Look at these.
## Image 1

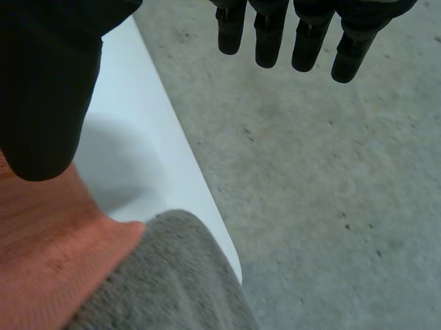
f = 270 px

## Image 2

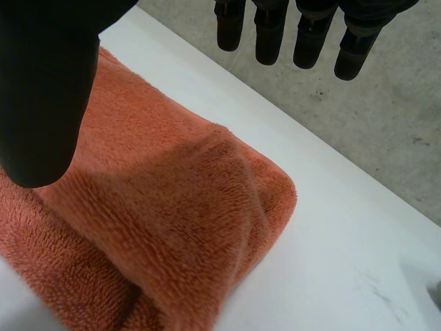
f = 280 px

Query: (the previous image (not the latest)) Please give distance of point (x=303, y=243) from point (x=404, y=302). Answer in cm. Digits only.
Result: 21.7
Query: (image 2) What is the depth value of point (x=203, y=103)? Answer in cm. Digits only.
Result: 53.2
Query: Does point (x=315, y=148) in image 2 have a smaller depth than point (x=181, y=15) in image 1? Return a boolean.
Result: False
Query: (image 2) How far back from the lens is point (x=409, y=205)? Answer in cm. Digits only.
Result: 57.6
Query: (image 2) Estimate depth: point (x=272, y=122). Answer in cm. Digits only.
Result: 58.7
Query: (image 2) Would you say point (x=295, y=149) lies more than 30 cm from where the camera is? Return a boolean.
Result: True
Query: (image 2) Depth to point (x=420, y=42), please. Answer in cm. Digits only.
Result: 50.1
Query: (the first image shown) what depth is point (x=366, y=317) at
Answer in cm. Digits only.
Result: 52.4
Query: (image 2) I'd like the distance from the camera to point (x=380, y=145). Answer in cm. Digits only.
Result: 57.7
